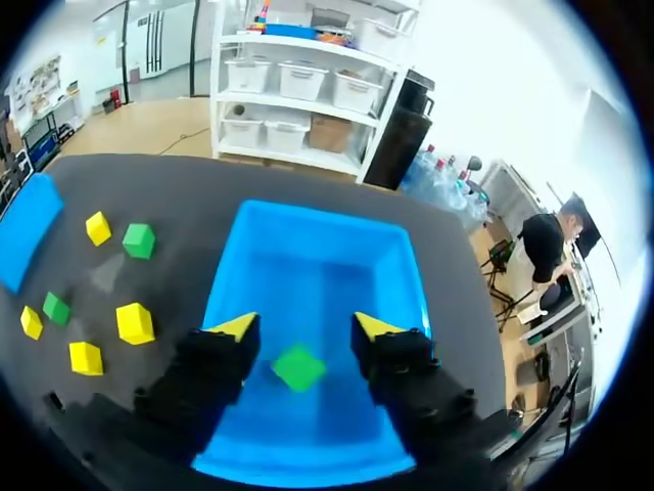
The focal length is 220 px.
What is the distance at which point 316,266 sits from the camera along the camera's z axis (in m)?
0.249

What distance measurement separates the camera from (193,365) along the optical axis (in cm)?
6.3

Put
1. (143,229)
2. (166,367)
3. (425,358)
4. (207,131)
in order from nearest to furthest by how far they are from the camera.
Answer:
(425,358) → (166,367) → (143,229) → (207,131)

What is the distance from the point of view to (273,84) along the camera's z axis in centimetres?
122.0

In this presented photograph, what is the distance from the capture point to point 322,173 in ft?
5.361

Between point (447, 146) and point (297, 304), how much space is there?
2.136 m

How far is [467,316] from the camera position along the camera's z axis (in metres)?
0.252

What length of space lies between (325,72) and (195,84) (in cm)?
259.3

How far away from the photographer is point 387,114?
44.95 inches

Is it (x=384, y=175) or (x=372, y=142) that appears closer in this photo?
(x=372, y=142)

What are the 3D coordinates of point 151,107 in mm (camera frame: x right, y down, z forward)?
(-2470, -1994, 2118)

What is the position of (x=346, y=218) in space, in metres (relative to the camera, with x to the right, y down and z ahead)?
(0.032, -0.020, 0.209)

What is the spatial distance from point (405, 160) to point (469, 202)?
23.01 inches

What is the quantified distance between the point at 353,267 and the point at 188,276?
19.3 centimetres

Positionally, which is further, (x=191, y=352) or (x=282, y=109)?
(x=282, y=109)

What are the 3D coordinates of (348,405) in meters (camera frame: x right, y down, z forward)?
(0.033, 0.158, 0.158)

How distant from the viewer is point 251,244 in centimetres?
23.1

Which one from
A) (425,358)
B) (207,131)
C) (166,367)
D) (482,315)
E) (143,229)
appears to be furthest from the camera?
(207,131)

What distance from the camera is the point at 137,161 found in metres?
0.307

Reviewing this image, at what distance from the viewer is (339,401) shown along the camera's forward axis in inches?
6.30

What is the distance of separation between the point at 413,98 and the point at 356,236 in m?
1.554

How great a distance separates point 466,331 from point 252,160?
1613mm

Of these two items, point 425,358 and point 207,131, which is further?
point 207,131
